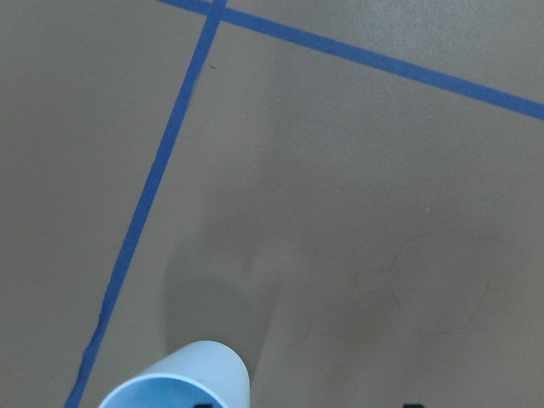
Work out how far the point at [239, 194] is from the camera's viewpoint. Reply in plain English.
The point at [239, 194] appears at a camera distance of 26.9 cm.
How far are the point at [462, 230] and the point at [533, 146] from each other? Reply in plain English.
The actual distance between the point at [462, 230] and the point at [533, 146] is close to 7.2 cm.
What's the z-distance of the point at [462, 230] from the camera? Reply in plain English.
As far as I can tell, the point at [462, 230] is 25.7 cm from the camera.
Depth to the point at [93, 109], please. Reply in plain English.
The depth of the point at [93, 109] is 28.0 cm.
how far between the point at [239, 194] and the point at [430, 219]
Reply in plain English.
The straight-line distance between the point at [239, 194] and the point at [430, 219] is 12.9 cm.
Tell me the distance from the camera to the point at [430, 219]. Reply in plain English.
Relative to the camera, the point at [430, 219] sits at a depth of 25.9 cm.
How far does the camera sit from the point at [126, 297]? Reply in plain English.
The point at [126, 297] lies at roughly 27.3 cm from the camera.
